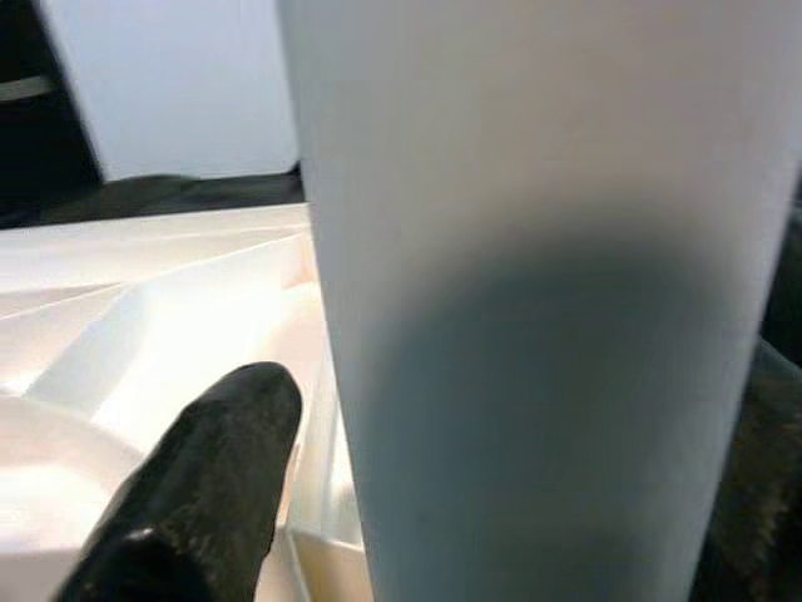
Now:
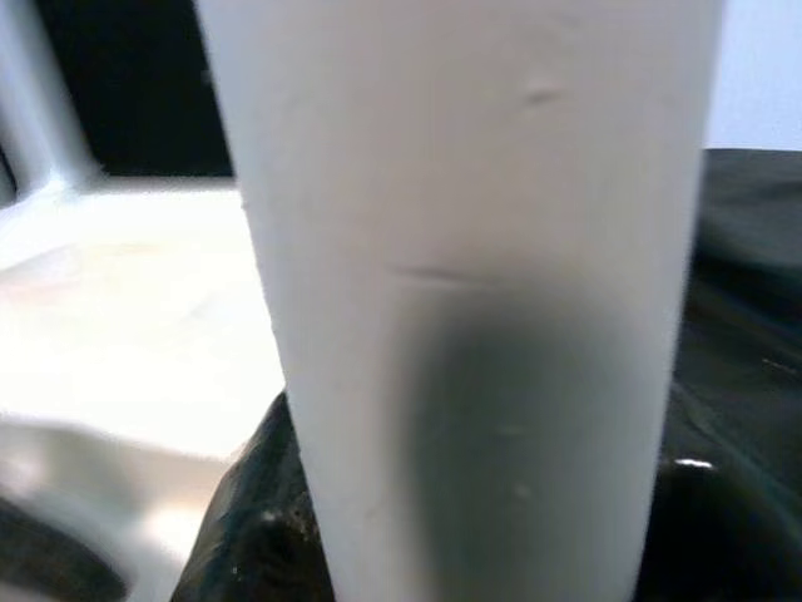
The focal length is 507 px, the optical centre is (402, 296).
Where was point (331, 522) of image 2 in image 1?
out of view
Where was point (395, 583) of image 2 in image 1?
out of view
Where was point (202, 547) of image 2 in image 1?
on the gripper
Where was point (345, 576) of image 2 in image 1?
out of view
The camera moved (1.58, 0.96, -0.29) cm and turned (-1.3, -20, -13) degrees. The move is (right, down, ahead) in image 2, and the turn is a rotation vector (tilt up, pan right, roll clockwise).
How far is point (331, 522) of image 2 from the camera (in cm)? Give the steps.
In image 1: out of view, so can't triangulate
Estimated depth: about 5.4 cm
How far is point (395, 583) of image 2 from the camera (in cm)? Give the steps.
In image 1: out of view, so can't triangulate
Estimated depth: about 5.5 cm
